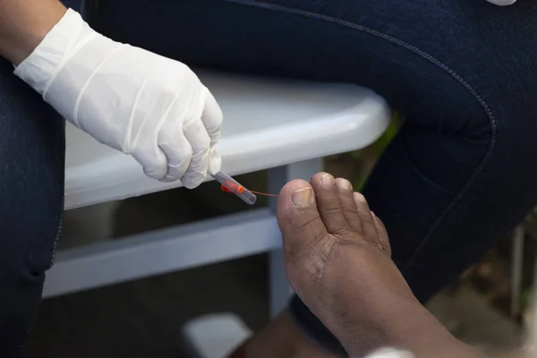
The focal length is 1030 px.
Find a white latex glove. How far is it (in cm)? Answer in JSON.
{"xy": [129, 99], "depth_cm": 81.9}
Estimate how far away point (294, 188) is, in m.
0.86
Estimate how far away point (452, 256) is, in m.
0.99
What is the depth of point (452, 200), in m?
0.94
